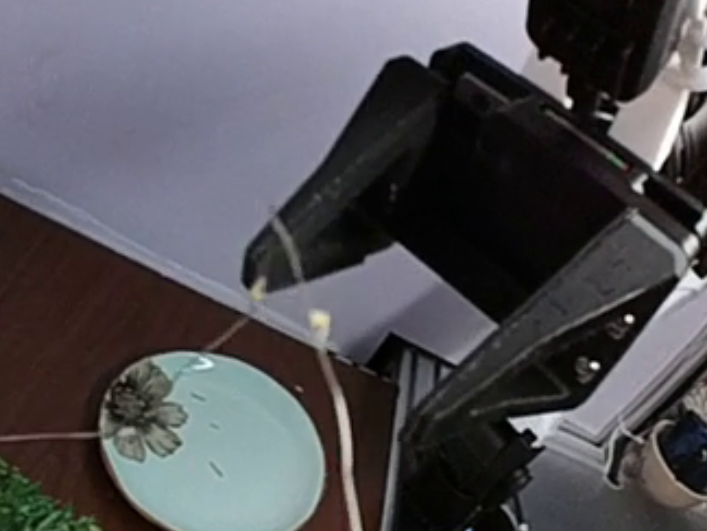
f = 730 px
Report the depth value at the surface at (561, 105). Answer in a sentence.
The image puts the surface at (561, 105) at a depth of 21.3 centimeters.
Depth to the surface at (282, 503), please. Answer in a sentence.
Relative to the camera, the surface at (282, 503) sits at a depth of 58.1 centimeters.
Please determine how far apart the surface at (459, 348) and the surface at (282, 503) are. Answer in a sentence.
As the crow flies, the surface at (459, 348) to the surface at (282, 503) is 33.0 centimeters.
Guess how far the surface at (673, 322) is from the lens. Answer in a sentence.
From the viewpoint of this photo, the surface at (673, 322) is 76.7 centimeters away.
